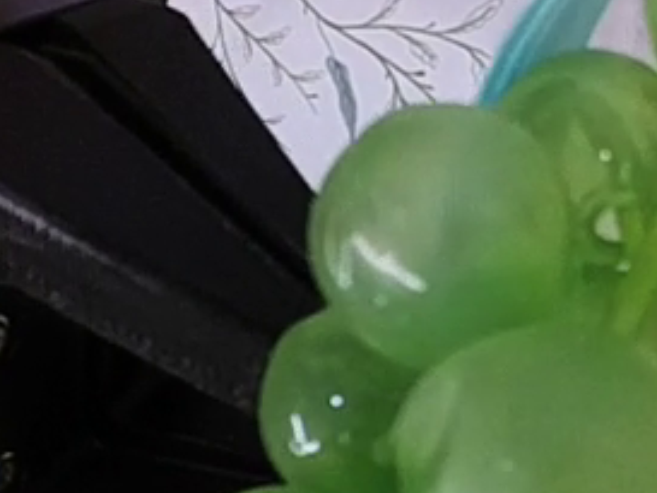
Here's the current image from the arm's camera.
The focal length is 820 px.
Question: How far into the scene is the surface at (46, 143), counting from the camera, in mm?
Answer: 75 millimetres.

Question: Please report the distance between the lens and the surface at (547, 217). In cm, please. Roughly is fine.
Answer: 6 centimetres.

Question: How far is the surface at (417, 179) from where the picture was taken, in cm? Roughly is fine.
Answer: 6 centimetres.

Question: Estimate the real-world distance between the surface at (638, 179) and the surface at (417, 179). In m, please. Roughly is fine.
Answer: 0.02 metres.

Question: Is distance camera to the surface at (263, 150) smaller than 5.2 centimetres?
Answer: Nope.

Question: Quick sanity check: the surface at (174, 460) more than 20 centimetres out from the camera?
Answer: Nope.

